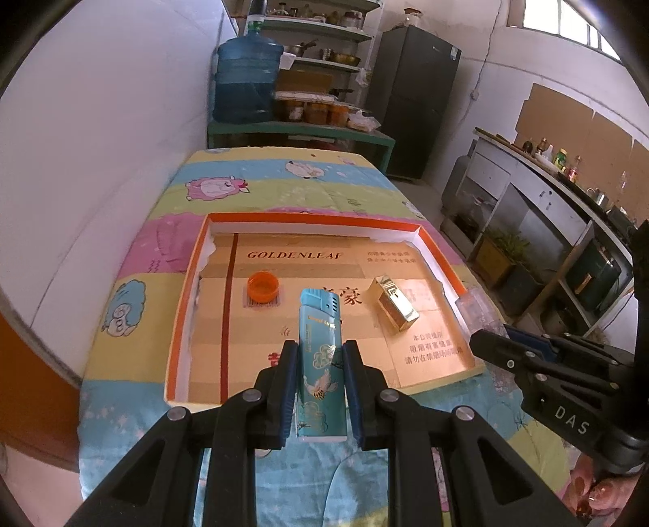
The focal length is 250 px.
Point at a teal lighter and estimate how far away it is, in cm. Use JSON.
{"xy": [321, 365], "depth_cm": 11.8}
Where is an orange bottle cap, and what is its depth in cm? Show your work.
Location: (264, 287)
Edge pixels: (263, 270), (263, 304)
Span in pixels = 304 - 270 = 34 px
True span ~ 3.4 cm
Distance from the camera = focal length * true span / span in pixels = 250 * 3.4 / 34 = 25.0 cm
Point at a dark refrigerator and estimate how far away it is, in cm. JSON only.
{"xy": [414, 97], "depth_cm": 152.1}
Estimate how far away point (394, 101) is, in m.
1.53
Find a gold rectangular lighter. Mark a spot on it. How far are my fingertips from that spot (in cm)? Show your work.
Where the fingertips would meet: at (320, 347), depth ~ 13.1 cm
Gold rectangular lighter: at (394, 303), depth ~ 24.2 cm
Forward = object depth - fingertip depth = 24.2 - 13.1 = 11.1 cm
Right of the fingertips ~ 7.3 cm
Down from the fingertips ~ -1.4 cm
Distance = sqrt(forward**2 + right**2 + down**2) = sqrt(11.1**2 + 7.3**2 + (-1.4)**2) = 13.4 cm
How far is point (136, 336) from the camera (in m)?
0.18
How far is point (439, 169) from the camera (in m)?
2.03
